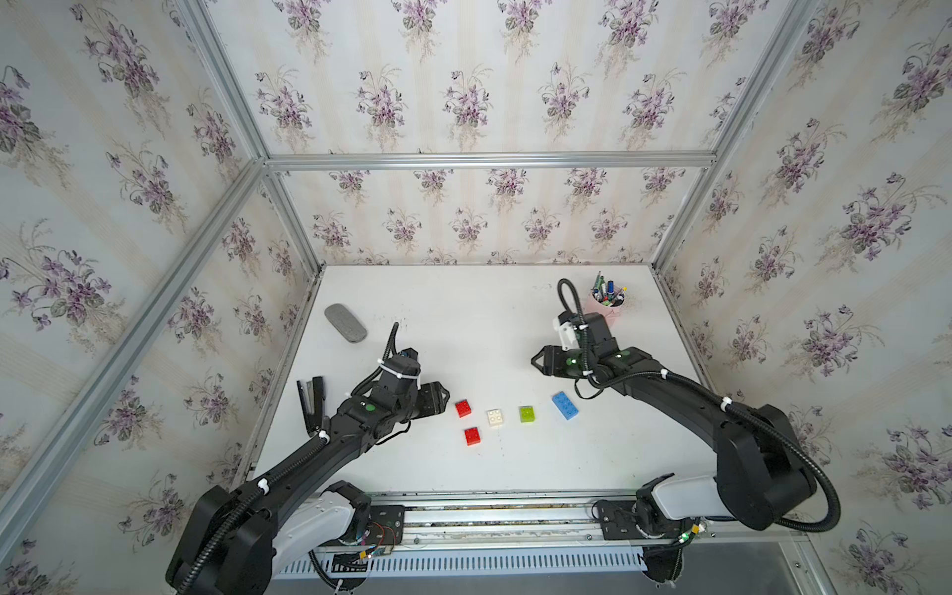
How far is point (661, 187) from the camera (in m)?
1.059
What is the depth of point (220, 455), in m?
0.801
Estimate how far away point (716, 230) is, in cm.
100.7
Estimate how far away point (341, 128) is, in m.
0.916
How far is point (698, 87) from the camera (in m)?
0.861
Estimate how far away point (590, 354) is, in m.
0.681
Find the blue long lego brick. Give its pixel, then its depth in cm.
(568, 409), 89.5 cm
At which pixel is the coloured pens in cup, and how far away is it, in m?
(604, 291), 1.026 m
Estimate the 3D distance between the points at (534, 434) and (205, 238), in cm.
82.9
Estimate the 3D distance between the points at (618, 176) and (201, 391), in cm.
115.2
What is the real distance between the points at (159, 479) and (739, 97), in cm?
145.8
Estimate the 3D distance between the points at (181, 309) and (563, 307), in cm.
77.1
